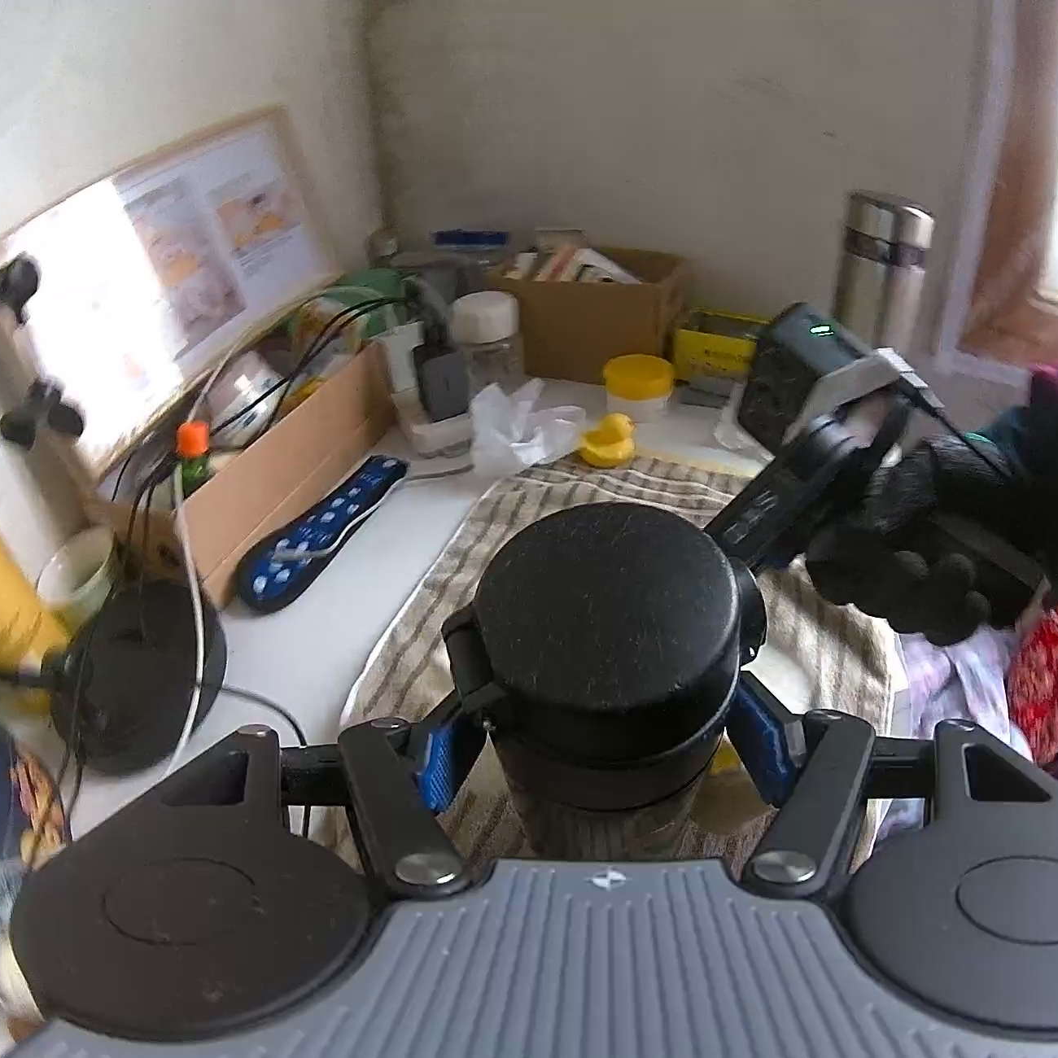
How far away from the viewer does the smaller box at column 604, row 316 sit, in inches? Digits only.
22.7

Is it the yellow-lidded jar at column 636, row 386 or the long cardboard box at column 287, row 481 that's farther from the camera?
yellow-lidded jar

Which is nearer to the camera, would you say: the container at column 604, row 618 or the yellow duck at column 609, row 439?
container

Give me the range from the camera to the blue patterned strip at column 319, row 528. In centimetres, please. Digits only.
45.4

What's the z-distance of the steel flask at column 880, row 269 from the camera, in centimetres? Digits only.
44.5

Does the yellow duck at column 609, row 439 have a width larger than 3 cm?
yes

